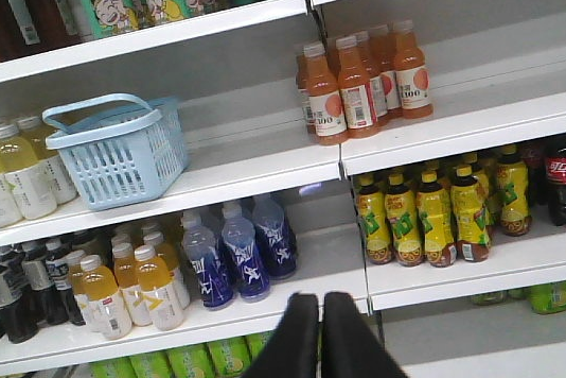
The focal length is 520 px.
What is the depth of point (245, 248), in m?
1.11
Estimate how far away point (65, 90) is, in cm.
129.1
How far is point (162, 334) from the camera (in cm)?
111.4
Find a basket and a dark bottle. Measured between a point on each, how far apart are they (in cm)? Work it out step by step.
Basket: pixel (124, 153), depth ≈ 94.2 cm
Dark bottle: pixel (565, 152), depth ≈ 108.2 cm
Difference across the image ≈ 85.3 cm
Depth difference = 108.2 - 94.2 = 14.0 cm
Distance = √(difference across the image² + depth difference²) = √(85.3² + 14.0²) = 86.4 cm
